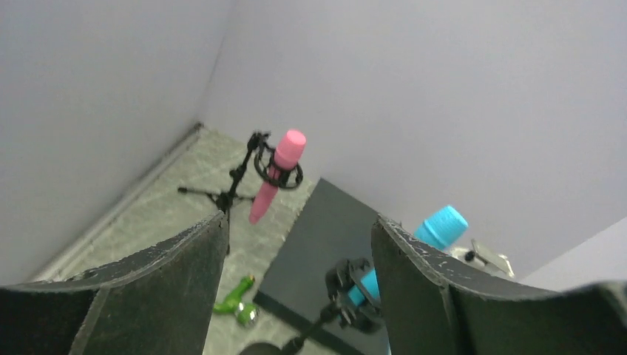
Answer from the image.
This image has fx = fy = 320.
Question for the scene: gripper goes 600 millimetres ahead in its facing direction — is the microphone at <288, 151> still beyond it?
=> no
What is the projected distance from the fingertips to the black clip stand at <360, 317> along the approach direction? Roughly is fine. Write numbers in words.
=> forty millimetres
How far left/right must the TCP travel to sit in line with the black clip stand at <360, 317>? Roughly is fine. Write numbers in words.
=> right: sixty-seven millimetres
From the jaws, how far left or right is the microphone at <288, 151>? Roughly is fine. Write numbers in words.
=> left: thirty-seven millimetres
